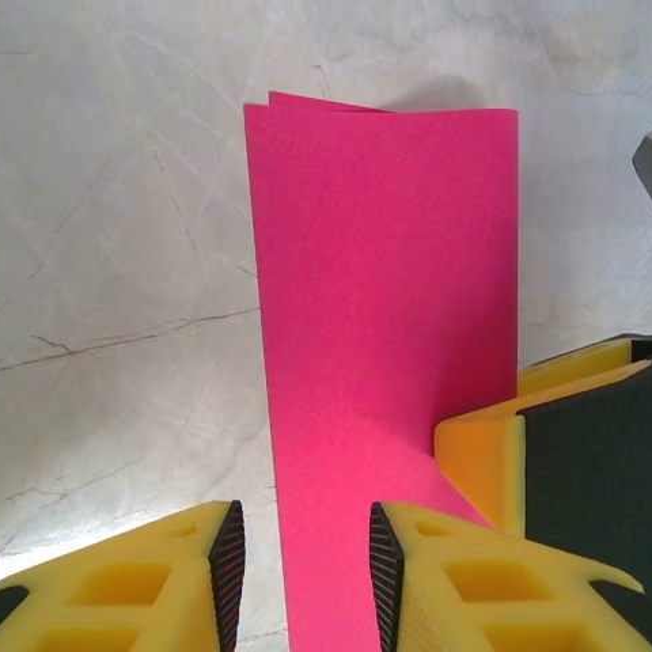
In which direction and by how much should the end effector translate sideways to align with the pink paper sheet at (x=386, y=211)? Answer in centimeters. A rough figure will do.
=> Approximately 2 centimeters to the right.
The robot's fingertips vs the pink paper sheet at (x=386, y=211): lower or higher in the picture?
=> The robot's fingertips are lower in the picture.
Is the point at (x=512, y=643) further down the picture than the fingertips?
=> Yes.
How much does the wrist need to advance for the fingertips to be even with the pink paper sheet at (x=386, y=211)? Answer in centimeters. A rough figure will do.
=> 8 centimeters in the pointing direction.
